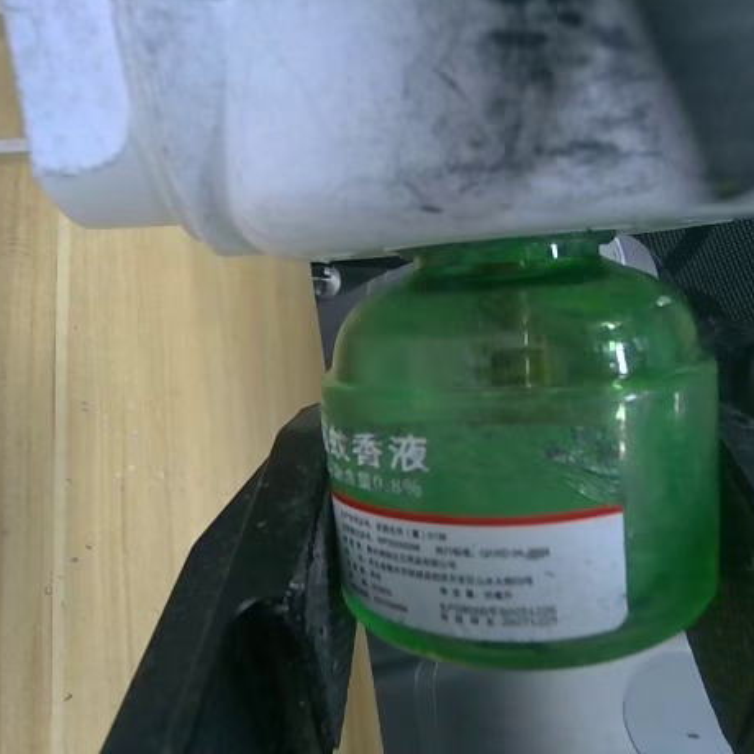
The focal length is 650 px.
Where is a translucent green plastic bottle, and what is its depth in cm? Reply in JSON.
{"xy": [520, 405], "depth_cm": 5.5}
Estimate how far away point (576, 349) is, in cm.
5.7
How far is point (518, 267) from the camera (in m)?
0.061
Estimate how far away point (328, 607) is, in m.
0.068
